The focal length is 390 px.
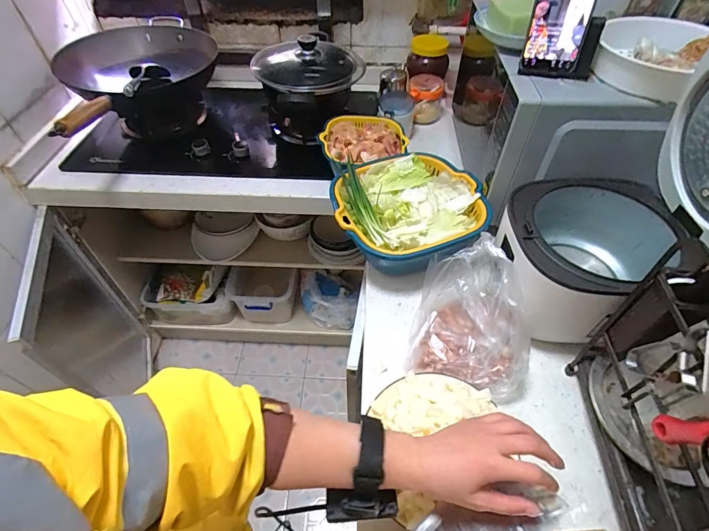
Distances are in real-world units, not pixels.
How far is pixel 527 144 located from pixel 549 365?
331mm

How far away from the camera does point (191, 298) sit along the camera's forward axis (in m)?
1.280

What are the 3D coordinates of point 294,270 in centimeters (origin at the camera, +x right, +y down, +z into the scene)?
(-18.9, 1.6, 120.6)

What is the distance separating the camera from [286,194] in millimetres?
830

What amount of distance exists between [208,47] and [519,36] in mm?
738

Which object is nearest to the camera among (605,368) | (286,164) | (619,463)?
(619,463)

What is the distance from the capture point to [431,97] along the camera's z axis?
3.142 feet

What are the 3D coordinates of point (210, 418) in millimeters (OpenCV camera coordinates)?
(-109, 116, 293)

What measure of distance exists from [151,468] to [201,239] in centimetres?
99.2

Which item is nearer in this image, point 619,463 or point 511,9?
point 619,463

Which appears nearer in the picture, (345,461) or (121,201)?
(345,461)

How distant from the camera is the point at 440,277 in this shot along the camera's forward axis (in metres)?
0.562

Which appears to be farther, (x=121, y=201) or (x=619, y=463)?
(x=121, y=201)

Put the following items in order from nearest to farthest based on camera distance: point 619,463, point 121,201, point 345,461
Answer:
point 345,461
point 619,463
point 121,201

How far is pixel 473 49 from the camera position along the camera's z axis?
0.921m

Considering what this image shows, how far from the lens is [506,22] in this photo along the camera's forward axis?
60.6 cm

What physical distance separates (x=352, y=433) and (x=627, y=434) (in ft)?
1.182

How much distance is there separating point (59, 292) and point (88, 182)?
378 mm

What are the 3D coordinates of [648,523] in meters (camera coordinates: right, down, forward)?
(0.324, 0.284, 0.426)

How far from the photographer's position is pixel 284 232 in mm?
1133

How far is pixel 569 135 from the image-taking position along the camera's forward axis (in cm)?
56.2

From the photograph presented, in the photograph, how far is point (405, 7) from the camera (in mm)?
965

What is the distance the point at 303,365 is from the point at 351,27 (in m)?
1.069
